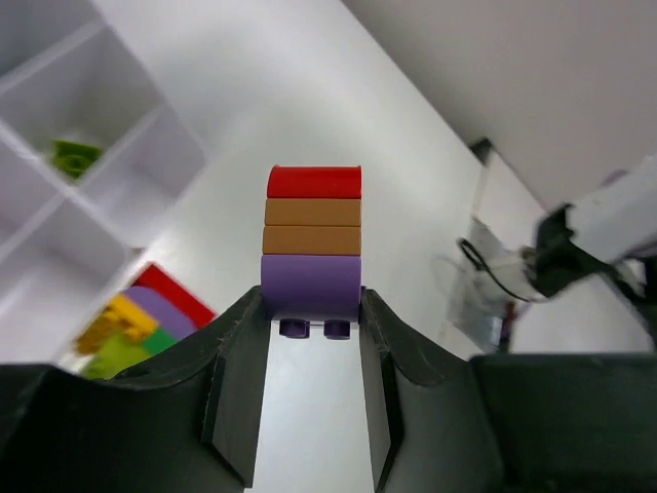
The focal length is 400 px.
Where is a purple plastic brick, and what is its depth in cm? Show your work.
Location: (304, 287)
Opposite edges: (262, 288), (360, 288)
Apparent span = 360 - 262 = 98 px
Real span: about 3.2 cm
Distance = focal length * real span / apparent span = 400 * 3.2 / 98 = 13.1 cm
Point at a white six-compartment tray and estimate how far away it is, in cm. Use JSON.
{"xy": [74, 84], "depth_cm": 26.2}
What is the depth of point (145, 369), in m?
0.076
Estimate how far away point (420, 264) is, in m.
0.521
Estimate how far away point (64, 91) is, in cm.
25.6
